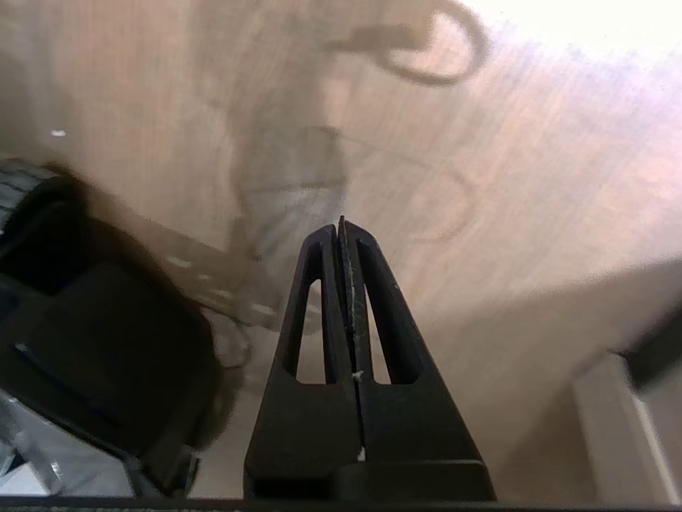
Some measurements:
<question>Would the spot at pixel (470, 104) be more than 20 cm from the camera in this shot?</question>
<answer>Yes</answer>
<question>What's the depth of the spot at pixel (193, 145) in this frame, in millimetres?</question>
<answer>About 433 mm</answer>
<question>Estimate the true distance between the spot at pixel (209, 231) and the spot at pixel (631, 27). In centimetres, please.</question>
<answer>About 40.2 cm</answer>
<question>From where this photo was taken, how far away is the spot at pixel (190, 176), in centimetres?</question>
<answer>About 45.5 cm</answer>
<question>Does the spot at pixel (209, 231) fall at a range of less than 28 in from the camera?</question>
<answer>Yes</answer>
